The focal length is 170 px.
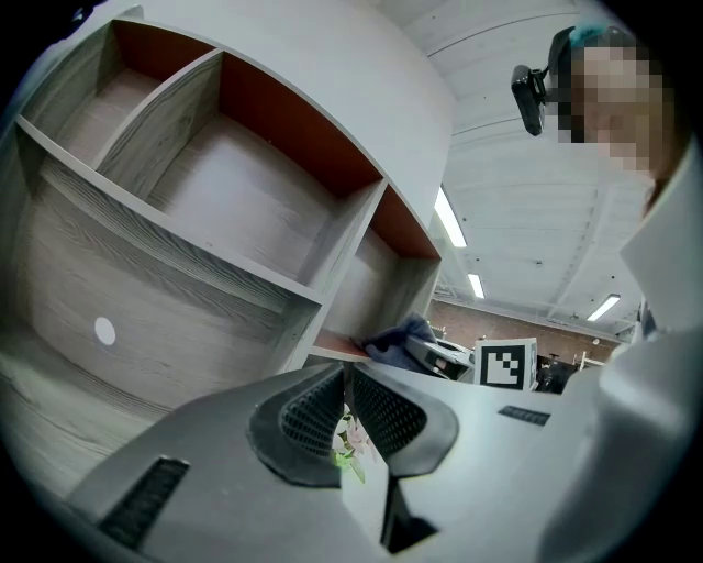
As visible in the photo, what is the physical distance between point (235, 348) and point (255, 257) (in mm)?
166

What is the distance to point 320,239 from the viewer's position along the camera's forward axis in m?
0.299

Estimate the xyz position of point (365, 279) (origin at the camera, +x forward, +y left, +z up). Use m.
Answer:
(0.427, -0.045, 0.002)

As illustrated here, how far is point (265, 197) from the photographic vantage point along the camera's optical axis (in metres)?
0.251

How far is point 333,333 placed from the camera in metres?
0.381

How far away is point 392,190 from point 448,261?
3.630 metres

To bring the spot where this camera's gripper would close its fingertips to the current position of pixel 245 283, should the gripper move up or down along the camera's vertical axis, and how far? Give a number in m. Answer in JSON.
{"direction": "up", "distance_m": 0.050}

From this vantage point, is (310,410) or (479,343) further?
(479,343)

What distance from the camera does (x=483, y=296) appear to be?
145.96 inches

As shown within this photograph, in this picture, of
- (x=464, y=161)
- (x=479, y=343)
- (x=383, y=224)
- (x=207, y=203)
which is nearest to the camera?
(x=479, y=343)

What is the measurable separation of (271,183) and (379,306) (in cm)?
39.5

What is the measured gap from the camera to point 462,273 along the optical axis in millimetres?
3338

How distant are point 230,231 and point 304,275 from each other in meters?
0.144

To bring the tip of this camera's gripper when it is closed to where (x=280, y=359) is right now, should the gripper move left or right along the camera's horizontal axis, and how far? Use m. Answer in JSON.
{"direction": "left", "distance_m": 0.110}

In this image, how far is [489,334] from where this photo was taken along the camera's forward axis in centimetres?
355.1

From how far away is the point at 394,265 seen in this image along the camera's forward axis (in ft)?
1.583

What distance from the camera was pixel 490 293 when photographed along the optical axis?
139.95 inches

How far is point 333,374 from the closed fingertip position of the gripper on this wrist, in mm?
25

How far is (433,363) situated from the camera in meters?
0.208

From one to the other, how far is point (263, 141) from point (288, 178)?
0.285ft

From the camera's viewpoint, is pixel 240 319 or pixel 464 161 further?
pixel 464 161

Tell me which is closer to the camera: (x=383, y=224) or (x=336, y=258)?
(x=336, y=258)

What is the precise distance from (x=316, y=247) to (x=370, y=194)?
13.0 centimetres

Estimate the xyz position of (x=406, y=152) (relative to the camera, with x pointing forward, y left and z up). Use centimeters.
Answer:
(45.9, -19.9, 43.4)

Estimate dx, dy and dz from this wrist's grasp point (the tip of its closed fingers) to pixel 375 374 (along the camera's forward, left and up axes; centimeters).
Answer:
(-2.1, -0.8, -0.1)

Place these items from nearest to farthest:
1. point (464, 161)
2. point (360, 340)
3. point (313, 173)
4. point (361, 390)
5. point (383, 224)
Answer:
point (361, 390) → point (313, 173) → point (383, 224) → point (360, 340) → point (464, 161)

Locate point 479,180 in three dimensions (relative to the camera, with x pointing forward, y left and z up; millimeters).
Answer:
(1425, -1502, 1143)
